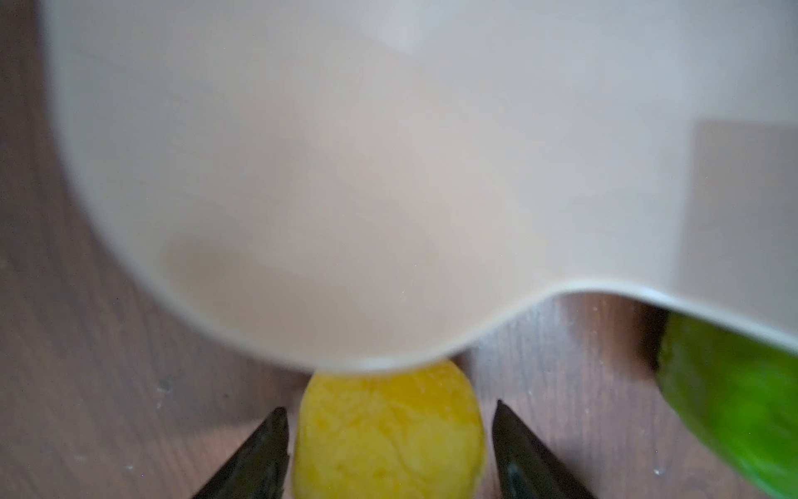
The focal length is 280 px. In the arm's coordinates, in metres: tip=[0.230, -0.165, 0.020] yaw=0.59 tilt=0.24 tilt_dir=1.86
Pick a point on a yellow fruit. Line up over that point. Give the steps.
Yellow fruit: pixel (389, 436)
Where the gripper would land: (389, 395)
Error right in the picture ≈ -0.003 m
Error up in the picture ≈ 0.017 m (measured in the arm's xy plane; from this camera angle, the point appears below the landing spot)
Picture right, in the arm's axes = (cos(yaw), sin(yaw)) = (cos(0.59), sin(0.59)) = (0.831, 0.556)
Picture up, in the arm's axes = (-sin(yaw), cos(yaw)) = (-0.556, 0.831)
Move = error right × picture right + error up × picture up = -0.003 × (0.831, 0.556) + 0.017 × (-0.556, 0.831) = (-0.012, 0.012) m
Goal = tip + move = (0.230, -0.165) + (-0.012, 0.012) = (0.218, -0.153) m
Length of the move = √((-0.012)² + 0.012²) = 0.017 m
Lined up to begin with (within 0.02 m)? 0.017 < 0.02, so yes
